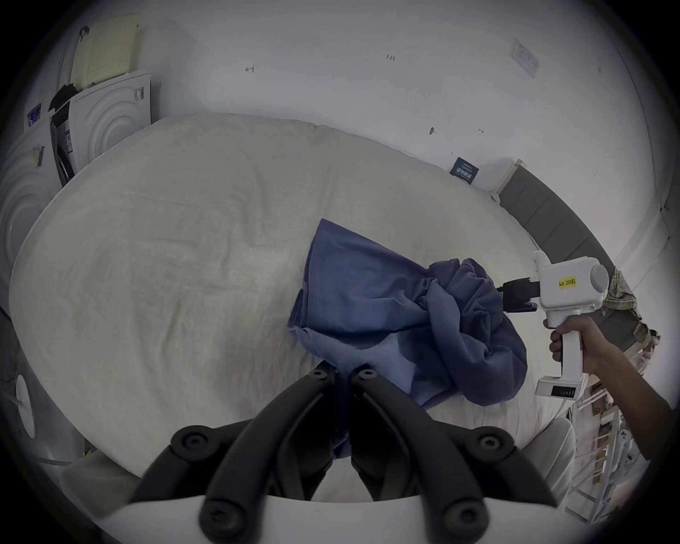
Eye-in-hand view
the surface at (353,306) camera distance ... 22.5 cm.
spatial distance the surface at (253,112) to the surface at (206,158) ... 70.7 cm.
the surface at (275,236) observed depth ... 27.2 cm.
the surface at (345,301) depth (from camera) ... 23.1 cm.
